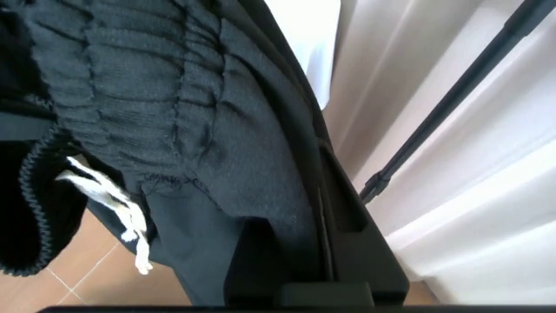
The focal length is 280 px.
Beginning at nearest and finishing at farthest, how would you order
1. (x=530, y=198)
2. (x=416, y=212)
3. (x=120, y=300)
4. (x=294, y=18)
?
(x=294, y=18), (x=530, y=198), (x=416, y=212), (x=120, y=300)

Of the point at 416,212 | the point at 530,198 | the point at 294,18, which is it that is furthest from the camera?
the point at 416,212

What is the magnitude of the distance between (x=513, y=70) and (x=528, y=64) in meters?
0.024

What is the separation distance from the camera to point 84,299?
1038mm

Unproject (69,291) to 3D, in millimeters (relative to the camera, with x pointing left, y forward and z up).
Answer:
(782, 1051, -516)

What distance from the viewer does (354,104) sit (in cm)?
77.9

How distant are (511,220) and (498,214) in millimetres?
30

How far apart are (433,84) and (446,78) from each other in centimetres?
2.6

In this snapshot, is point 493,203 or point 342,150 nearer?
point 493,203

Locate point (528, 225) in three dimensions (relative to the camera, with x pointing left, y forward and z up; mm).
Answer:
(-572, 629, -159)

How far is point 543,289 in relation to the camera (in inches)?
31.08

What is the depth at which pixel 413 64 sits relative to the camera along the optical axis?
1.833ft

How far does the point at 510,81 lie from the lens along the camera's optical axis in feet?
1.670

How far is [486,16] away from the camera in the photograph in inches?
16.12

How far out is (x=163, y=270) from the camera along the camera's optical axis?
3.709ft

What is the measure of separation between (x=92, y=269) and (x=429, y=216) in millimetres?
1237

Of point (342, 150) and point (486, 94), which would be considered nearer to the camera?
point (486, 94)

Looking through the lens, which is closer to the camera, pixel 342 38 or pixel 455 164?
pixel 342 38

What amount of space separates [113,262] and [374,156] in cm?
108.2

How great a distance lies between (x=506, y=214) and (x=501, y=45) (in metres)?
0.584

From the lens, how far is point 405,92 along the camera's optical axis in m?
0.591

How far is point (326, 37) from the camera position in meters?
0.534

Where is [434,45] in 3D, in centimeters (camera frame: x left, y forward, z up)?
(-28.4, 49.9, 19.6)
